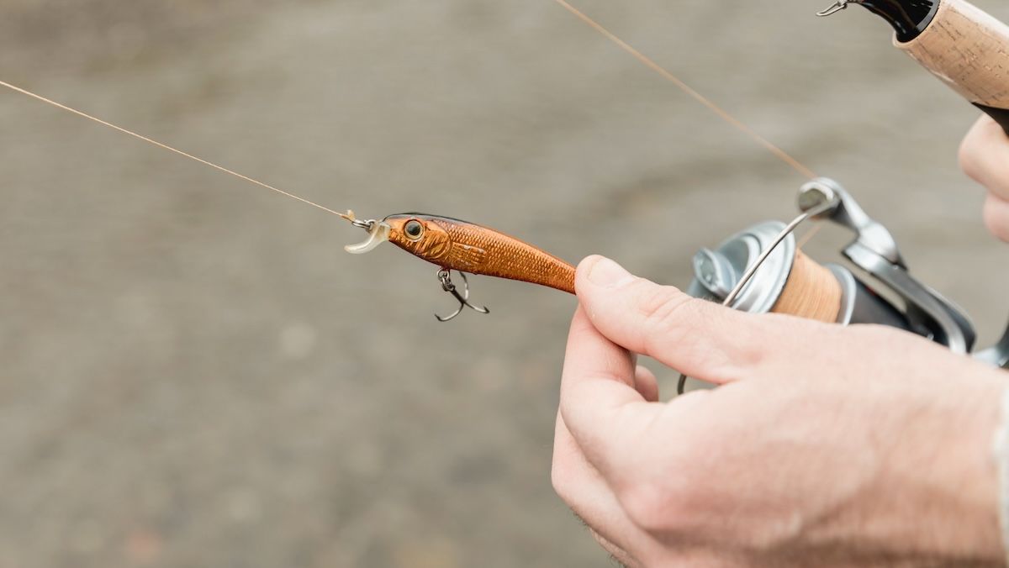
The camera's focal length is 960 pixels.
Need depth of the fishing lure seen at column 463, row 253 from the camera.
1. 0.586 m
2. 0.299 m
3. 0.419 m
2
